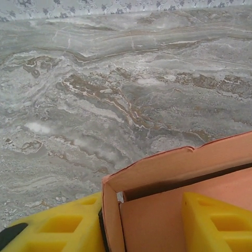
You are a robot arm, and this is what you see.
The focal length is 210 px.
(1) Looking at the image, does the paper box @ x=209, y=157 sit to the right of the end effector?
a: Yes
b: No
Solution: a
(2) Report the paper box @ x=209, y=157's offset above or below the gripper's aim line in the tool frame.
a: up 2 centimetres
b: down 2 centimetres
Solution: a
